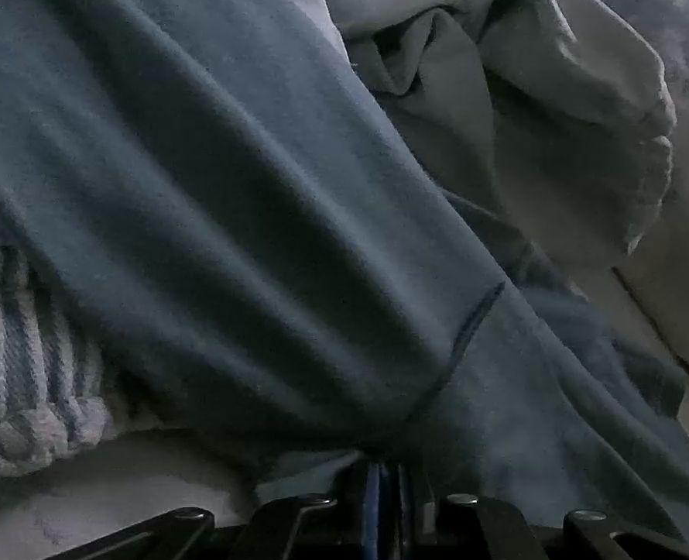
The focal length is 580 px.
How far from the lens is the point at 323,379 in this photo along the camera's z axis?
131 millimetres

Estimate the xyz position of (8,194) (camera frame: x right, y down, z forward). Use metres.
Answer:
(-0.056, -0.015, 0.083)

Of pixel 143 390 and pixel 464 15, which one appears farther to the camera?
pixel 464 15

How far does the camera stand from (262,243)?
12.1 centimetres

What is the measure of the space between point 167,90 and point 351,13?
18.4 centimetres

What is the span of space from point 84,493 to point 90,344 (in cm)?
3.3

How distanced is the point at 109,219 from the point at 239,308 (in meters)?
0.033

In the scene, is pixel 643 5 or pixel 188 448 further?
pixel 643 5

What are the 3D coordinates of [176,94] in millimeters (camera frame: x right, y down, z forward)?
(-33, -36, 105)

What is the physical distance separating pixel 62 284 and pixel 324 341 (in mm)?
60

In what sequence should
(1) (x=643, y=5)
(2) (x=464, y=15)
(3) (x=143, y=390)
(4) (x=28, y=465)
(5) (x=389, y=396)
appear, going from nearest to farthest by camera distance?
(4) (x=28, y=465), (3) (x=143, y=390), (5) (x=389, y=396), (2) (x=464, y=15), (1) (x=643, y=5)

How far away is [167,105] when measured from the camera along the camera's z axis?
10.5 cm

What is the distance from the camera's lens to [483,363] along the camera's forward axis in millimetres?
163

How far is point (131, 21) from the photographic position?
0.322 feet

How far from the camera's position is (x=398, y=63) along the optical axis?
0.926ft

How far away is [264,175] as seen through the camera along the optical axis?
4.59 inches

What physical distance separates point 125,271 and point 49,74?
0.133ft

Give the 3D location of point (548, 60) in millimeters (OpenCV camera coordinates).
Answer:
(97, -110, 256)

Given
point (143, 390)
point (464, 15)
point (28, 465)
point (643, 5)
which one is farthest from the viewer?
point (643, 5)

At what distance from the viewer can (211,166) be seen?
0.112 metres

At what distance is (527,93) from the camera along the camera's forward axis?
0.917 feet

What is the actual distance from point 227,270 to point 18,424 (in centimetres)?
5.0

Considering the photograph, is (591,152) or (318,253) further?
(591,152)
